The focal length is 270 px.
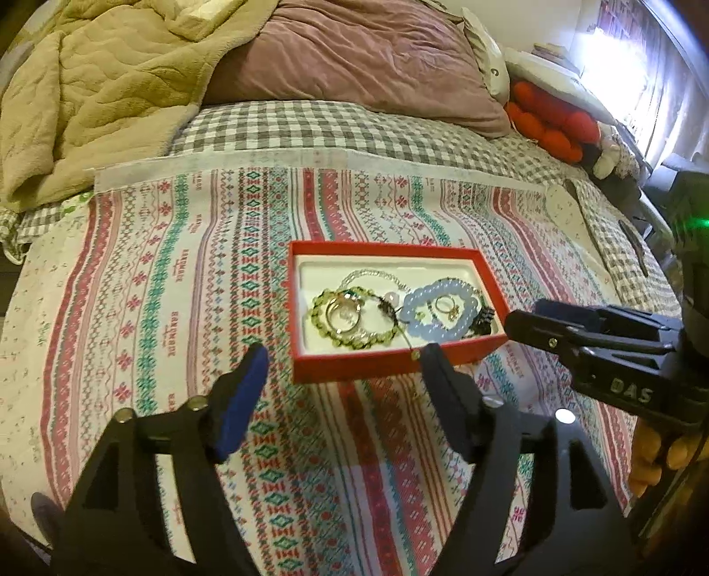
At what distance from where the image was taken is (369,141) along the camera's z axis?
1.211 ft

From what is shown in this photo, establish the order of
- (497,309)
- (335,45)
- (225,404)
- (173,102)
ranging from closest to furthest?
1. (225,404)
2. (497,309)
3. (173,102)
4. (335,45)

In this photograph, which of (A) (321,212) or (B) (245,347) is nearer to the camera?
(B) (245,347)

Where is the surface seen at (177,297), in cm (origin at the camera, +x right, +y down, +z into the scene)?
(-14.5, 1.5, 20.8)

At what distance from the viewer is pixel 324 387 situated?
19.5 cm

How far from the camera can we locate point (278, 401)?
0.178 meters

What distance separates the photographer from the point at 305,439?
16.5cm

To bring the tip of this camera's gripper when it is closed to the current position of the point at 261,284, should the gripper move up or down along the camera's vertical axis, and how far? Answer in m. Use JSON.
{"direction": "up", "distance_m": 0.031}

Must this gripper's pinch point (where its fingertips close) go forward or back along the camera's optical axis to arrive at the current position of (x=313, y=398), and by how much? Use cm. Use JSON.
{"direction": "forward", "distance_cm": 5.6}

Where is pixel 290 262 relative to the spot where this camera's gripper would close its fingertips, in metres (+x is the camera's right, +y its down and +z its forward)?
(-0.037, -0.047, 0.059)

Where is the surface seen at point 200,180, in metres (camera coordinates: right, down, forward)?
(-0.169, -0.119, 0.277)

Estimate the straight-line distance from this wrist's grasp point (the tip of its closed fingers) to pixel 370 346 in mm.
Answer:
53

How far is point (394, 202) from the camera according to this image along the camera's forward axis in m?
0.353

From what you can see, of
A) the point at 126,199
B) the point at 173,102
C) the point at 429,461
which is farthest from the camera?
the point at 173,102

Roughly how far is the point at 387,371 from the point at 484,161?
45.3 cm

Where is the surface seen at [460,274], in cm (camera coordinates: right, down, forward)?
(11.1, -0.6, 24.3)

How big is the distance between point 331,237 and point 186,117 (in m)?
0.339

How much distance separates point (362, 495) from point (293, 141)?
397mm

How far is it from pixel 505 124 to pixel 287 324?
822 mm

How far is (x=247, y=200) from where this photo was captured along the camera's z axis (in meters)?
0.304

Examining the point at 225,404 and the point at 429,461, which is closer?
the point at 225,404

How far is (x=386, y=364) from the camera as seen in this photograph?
17.8 centimetres

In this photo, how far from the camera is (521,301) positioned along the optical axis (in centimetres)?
27.9

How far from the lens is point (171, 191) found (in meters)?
0.272

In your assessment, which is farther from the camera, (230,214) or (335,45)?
(335,45)

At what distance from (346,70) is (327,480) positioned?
2.166ft

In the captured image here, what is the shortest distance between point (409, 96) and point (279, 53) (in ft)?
0.995
